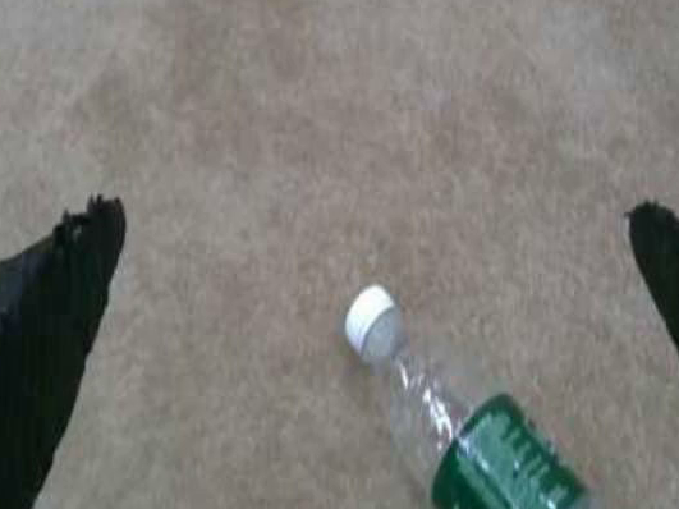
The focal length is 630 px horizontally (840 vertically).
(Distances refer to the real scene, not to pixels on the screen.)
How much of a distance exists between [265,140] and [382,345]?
19.1 cm

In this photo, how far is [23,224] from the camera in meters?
0.447

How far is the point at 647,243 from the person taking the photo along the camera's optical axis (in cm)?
12.0

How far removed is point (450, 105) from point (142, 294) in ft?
0.908

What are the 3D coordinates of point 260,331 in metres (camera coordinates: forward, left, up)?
(0.404, 0.052, -0.037)

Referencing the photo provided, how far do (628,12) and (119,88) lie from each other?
484 millimetres

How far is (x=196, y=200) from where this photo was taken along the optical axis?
18.23 inches

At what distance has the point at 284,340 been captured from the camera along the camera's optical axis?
15.78 inches

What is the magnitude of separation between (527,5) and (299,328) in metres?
0.366

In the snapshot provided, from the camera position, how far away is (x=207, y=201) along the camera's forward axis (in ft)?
1.515

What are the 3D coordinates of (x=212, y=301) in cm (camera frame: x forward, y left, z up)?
(41.5, 8.5, -2.3)

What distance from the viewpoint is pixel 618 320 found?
1.360 feet

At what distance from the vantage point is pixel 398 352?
36.5cm

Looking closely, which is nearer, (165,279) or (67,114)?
(165,279)

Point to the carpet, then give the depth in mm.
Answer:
(329, 19), 590 mm

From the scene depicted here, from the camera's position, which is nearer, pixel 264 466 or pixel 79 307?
pixel 79 307

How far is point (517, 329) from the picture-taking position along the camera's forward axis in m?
0.409

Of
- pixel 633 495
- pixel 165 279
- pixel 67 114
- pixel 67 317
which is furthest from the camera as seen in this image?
pixel 67 114
